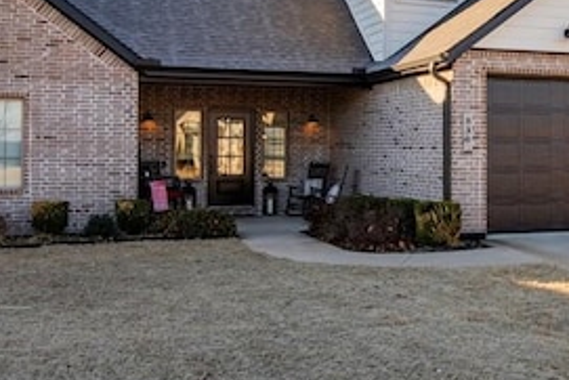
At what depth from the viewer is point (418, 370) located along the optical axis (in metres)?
6.08

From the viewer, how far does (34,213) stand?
45.3 feet

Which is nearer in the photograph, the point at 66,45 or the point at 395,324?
the point at 395,324

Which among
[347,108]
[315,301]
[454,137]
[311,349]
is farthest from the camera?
[347,108]

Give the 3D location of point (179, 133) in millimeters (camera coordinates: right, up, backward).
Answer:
(-2090, 1166, -17563)

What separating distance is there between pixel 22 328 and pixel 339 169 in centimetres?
1077

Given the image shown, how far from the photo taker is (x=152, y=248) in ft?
41.8

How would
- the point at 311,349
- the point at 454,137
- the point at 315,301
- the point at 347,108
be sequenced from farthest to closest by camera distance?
the point at 347,108 → the point at 454,137 → the point at 315,301 → the point at 311,349

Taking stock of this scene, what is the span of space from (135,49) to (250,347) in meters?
9.34

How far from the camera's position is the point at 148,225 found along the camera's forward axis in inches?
553

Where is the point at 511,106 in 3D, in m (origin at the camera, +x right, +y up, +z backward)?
(3.64, 1.35, -13.25)

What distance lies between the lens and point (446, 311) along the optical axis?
319 inches

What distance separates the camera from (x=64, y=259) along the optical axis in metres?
11.8

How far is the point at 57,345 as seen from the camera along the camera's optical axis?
6956 millimetres

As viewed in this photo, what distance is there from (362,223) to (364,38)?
5.33 m

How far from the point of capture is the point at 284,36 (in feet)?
53.5

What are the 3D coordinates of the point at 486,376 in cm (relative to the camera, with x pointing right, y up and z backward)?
(142, -131, -589)

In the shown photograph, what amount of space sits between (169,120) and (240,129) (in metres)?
1.47

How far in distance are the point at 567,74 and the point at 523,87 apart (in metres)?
0.77

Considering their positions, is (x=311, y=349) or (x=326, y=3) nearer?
(x=311, y=349)

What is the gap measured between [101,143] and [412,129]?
516cm

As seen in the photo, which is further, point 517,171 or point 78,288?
point 517,171

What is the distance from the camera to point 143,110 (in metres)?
17.3
